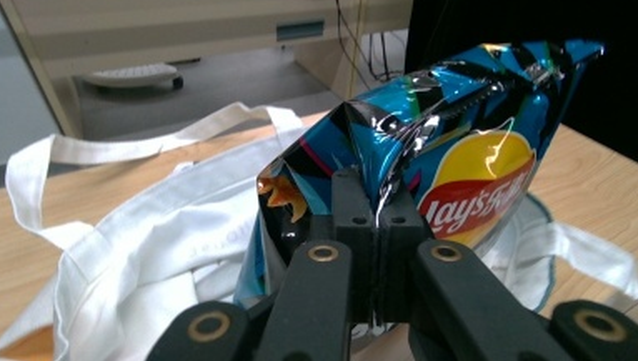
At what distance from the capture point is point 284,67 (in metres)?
2.024

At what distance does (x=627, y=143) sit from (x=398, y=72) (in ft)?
3.330

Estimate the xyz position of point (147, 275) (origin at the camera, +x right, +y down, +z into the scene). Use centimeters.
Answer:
(-12.2, 6.8, 26.1)

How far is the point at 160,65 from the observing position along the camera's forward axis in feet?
5.512

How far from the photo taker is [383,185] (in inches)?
3.76

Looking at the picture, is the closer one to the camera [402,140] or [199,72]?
[402,140]

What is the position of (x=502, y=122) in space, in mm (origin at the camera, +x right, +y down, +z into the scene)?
(64, -20, 124)

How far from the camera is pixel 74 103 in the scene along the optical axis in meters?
1.426

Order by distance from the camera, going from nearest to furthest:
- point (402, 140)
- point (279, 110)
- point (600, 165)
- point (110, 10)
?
1. point (402, 140)
2. point (279, 110)
3. point (600, 165)
4. point (110, 10)

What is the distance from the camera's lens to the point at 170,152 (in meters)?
0.425

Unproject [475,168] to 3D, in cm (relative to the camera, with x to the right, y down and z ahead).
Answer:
(5.5, -0.4, 12.6)

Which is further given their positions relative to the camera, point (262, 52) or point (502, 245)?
point (262, 52)

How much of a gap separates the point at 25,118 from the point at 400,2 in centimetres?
146.2

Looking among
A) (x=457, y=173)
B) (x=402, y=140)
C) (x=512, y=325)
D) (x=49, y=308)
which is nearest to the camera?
(x=512, y=325)

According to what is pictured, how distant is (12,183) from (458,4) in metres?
1.412

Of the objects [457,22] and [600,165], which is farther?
[457,22]

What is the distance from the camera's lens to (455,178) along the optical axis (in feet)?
0.406

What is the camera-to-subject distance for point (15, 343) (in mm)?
213

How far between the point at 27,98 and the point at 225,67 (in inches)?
40.31

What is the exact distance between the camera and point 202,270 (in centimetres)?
27.6

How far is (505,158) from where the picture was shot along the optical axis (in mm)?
133

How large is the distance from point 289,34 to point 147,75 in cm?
69.6

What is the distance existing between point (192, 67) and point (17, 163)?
6.037 ft
